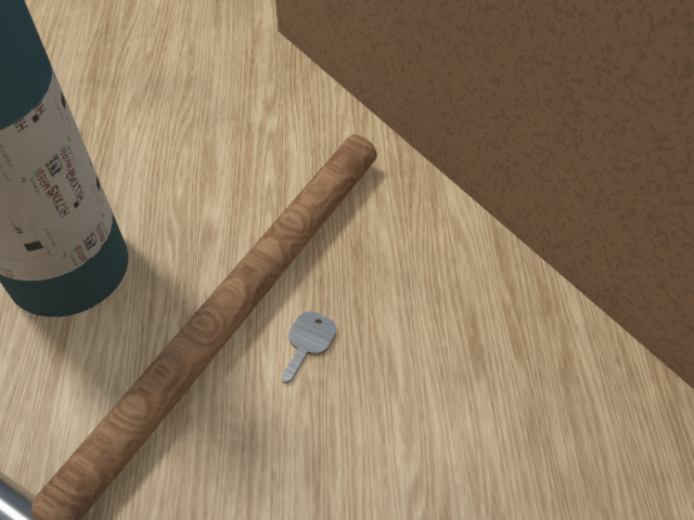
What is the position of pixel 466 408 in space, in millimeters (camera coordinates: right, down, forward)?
(68, 85, 416)

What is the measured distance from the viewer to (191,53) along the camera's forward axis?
0.594 meters

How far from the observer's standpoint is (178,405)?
0.418 metres

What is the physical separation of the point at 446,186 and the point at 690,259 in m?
0.184

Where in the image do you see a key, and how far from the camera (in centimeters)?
(308, 339), 43.8 centimeters

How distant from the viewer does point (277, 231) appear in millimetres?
458

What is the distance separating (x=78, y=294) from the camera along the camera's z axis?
1.444ft

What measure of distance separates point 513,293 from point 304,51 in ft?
0.883

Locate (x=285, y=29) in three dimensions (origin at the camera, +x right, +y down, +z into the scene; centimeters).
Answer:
(-5.0, -18.7, 59.8)

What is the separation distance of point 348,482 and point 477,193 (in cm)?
21.5

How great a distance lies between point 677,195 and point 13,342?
1.244ft

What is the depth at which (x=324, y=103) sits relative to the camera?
0.561m

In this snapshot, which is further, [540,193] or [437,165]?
[437,165]

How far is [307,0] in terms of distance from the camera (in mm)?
546

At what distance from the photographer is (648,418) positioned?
41.2 cm

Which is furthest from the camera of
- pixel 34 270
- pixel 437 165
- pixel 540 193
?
pixel 437 165

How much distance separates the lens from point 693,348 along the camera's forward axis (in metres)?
0.405
